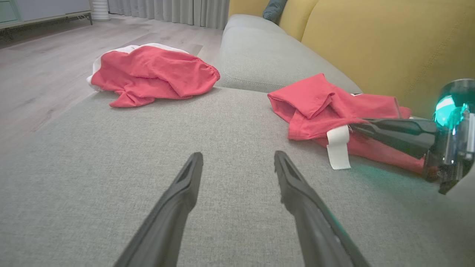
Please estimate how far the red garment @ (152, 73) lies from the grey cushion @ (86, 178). About 7.7 inches.
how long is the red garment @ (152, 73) About 8.8 inches.
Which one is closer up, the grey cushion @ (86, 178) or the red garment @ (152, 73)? The grey cushion.
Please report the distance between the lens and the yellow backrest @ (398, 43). About 23.1 inches.
